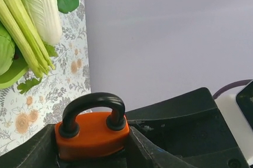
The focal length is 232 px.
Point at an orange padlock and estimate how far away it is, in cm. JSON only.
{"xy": [92, 134], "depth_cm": 13.4}
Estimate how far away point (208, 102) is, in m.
0.184
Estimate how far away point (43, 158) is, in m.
0.107
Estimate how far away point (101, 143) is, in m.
0.131
